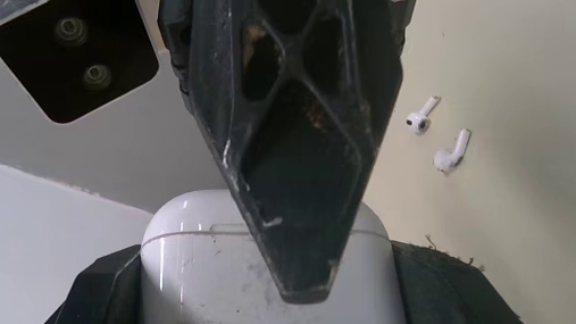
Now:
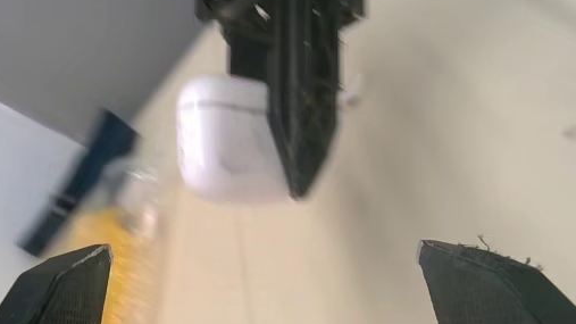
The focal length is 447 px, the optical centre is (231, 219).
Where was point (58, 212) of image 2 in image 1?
hidden
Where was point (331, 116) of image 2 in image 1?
moved
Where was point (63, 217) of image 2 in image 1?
hidden
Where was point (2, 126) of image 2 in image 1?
[137, 228]
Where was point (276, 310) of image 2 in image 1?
out of view
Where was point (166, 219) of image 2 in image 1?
hidden
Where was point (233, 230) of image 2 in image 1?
hidden
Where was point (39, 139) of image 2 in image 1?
hidden
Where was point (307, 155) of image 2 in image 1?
moved
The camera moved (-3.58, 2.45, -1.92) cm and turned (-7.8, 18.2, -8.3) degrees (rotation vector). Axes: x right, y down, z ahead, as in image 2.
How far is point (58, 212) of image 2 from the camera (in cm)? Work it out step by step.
In image 1: hidden, so can't triangulate
Depth: about 65.5 cm
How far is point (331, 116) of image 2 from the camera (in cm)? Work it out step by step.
In image 1: it moved, so can't triangulate
Depth: about 15.0 cm
